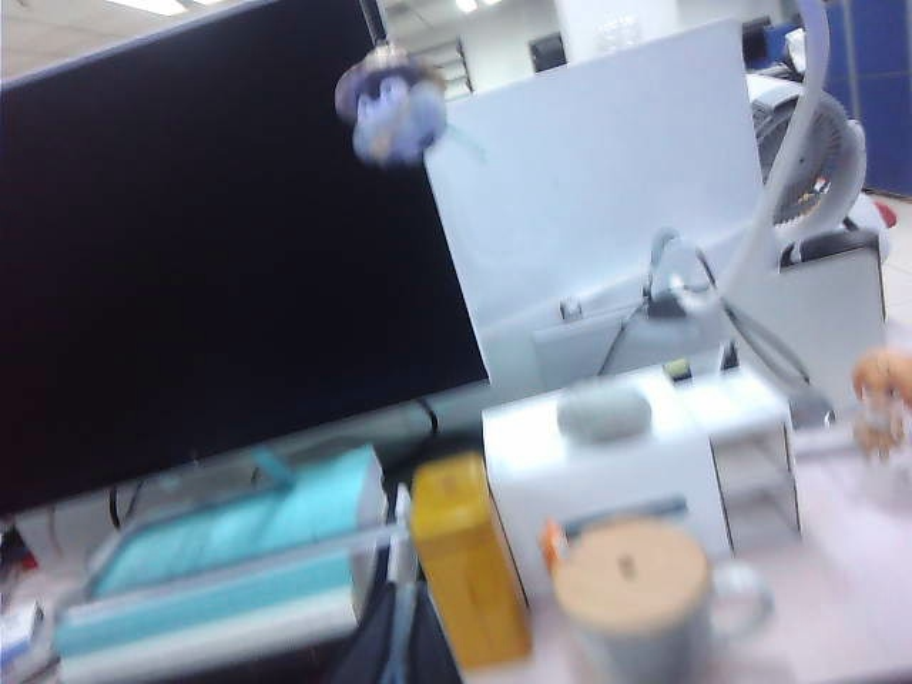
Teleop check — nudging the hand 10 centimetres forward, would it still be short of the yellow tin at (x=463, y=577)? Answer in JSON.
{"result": true}
